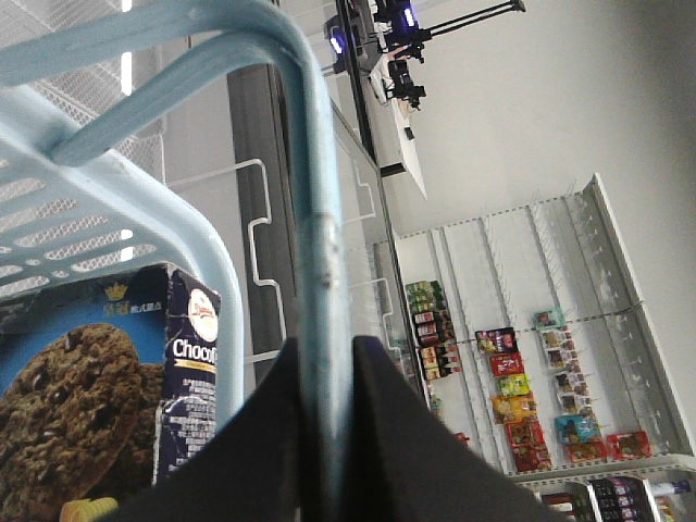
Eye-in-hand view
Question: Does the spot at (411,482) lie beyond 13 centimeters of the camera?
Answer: No

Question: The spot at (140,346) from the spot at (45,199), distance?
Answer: 7.0 centimeters

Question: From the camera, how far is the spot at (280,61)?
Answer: 12.0 centimeters

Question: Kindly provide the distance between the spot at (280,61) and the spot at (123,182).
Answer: 12.5 centimeters

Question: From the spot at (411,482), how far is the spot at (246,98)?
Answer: 99.2 centimeters

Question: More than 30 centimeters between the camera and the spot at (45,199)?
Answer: No

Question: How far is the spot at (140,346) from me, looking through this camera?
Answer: 21.0 centimeters

